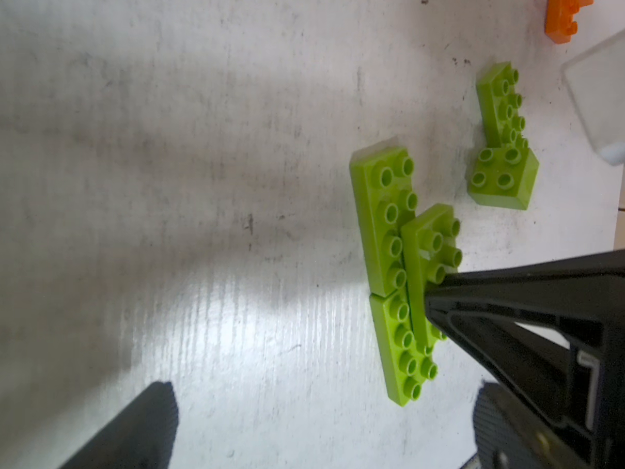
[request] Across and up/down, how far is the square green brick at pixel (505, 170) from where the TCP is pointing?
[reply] Shift 11.1 centimeters right and 1.0 centimeters up.
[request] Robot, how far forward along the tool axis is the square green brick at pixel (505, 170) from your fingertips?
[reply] The square green brick at pixel (505, 170): 13.7 centimeters.
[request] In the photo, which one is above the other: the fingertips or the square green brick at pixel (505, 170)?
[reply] In the photo, the square green brick at pixel (505, 170) is above the fingertips.
